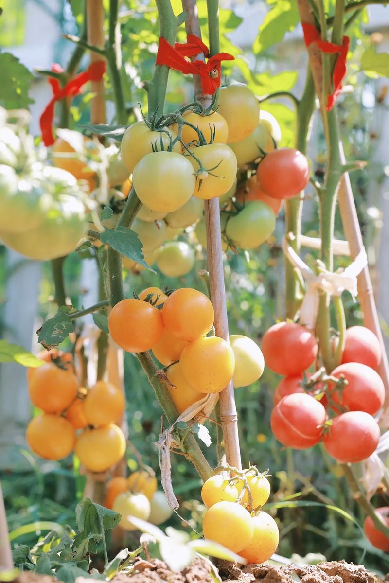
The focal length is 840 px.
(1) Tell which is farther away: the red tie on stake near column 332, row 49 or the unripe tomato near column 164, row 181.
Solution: the red tie on stake
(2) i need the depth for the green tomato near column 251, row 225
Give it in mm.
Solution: 783 mm
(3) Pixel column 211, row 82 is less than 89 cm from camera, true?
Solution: yes
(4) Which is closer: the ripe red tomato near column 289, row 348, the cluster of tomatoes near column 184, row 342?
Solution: the cluster of tomatoes
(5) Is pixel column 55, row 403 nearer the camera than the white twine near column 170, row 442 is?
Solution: no
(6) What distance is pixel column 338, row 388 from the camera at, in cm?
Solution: 79.9 cm
